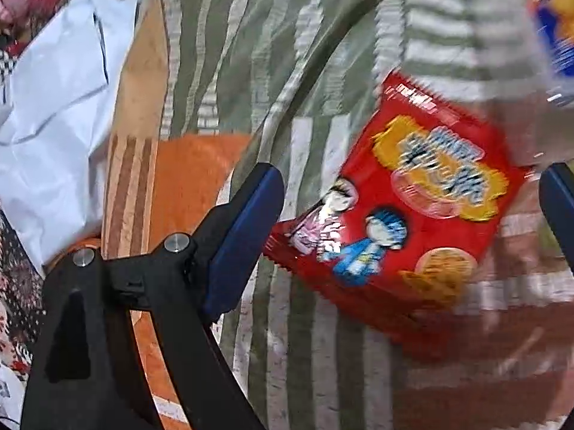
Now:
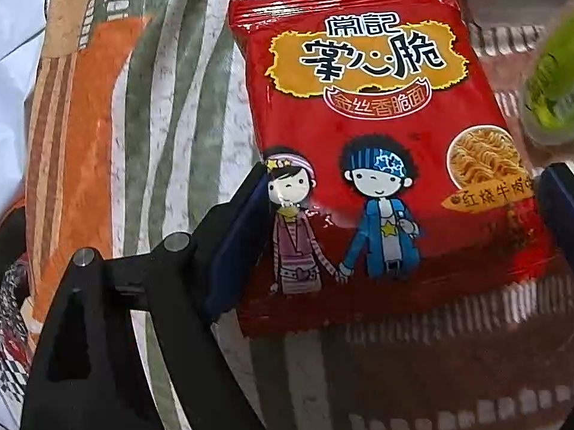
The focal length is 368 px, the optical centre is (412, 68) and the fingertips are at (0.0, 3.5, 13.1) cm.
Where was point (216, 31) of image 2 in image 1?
[303, 156]
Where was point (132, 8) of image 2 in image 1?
[222, 127]
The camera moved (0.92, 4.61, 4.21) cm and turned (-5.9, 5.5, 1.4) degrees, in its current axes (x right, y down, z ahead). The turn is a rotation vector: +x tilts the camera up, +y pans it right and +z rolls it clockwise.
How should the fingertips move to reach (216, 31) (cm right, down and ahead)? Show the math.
In image 1: (303, 156)
Lens distortion: too large to triangulate
Estimated depth ≈ 14.2 cm
Right of the camera ≈ -8.5 cm
Down from the camera ≈ -1.6 cm
Offset = (right, down, depth) − fingertips = (-8.5, -1.6, 14.2) − (0.0, 3.5, 13.1) = (-8.5, -5.1, 1.1) cm
Between the fingers? no
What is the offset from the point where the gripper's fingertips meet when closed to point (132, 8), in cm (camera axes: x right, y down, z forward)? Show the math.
In image 1: (222, 127)
Lens distortion: too large to triangulate
Estimated depth ≈ 13.7 cm
Right of the camera ≈ -13.5 cm
Down from the camera ≈ -2.9 cm
Offset = (right, down, depth) − fingertips = (-13.5, -2.9, 13.7) − (0.0, 3.5, 13.1) = (-13.5, -6.4, 0.6) cm
Between the fingers? no
